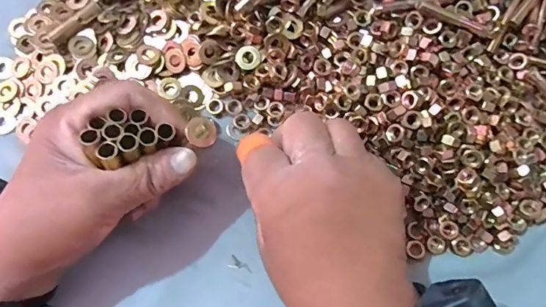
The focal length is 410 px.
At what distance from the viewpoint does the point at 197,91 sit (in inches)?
11.45

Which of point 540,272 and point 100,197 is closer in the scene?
point 100,197

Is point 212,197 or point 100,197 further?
point 212,197

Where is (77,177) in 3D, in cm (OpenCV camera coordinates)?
(-9.8, 1.2, 20.4)

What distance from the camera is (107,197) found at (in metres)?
0.205

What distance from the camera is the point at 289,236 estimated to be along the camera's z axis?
0.206 metres

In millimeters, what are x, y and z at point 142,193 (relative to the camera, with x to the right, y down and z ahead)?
(-69, 21, 216)

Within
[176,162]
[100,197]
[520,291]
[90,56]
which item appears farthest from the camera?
[90,56]

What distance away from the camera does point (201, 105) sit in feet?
0.956

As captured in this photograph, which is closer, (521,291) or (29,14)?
(521,291)

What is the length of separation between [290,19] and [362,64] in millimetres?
59

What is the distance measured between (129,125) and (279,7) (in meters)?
0.131

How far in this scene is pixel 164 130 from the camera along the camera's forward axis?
8.78 inches

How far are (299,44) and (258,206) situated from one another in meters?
0.130

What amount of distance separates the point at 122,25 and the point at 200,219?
15.1 cm

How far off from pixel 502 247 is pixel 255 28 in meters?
0.218

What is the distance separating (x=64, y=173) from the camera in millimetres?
205

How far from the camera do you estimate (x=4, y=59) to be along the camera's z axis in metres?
0.299

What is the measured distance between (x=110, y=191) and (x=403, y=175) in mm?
183

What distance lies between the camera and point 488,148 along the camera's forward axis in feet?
0.857

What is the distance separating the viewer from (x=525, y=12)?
0.907 feet

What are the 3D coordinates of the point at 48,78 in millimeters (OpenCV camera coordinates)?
(-160, -53, 291)

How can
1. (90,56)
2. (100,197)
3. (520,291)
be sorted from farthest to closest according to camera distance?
(90,56) → (520,291) → (100,197)
